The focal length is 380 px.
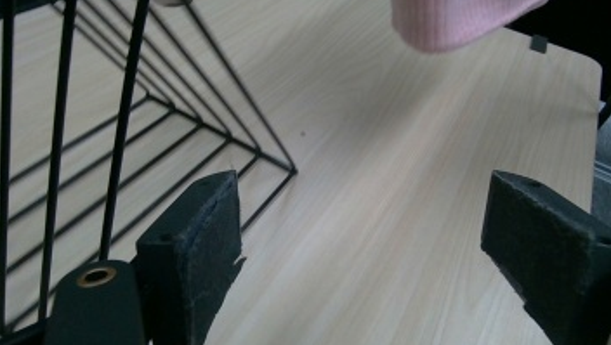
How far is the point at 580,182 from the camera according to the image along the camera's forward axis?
1.057ft

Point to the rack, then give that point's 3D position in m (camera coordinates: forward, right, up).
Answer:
(92, 137), at (0.318, -0.173, 0.028)

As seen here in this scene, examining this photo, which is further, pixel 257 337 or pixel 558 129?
pixel 558 129

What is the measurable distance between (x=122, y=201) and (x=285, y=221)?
4.61 inches

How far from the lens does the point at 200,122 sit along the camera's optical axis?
337 millimetres

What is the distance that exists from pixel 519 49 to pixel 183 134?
0.435 m

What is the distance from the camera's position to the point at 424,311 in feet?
0.778

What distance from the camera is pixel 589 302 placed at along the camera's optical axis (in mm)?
66

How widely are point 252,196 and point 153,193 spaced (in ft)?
0.235

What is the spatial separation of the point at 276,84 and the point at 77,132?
18.0 centimetres

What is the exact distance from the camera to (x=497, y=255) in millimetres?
93

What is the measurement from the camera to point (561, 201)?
0.254ft

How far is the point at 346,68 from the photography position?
1.355ft

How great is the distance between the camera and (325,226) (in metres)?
0.274

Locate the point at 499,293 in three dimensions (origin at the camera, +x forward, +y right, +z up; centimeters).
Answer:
(24.8, 13.2, -8.3)

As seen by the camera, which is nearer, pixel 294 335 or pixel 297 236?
pixel 294 335

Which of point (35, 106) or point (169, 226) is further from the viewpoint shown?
point (35, 106)

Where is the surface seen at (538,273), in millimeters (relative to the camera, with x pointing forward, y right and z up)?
(77, 50, -22)
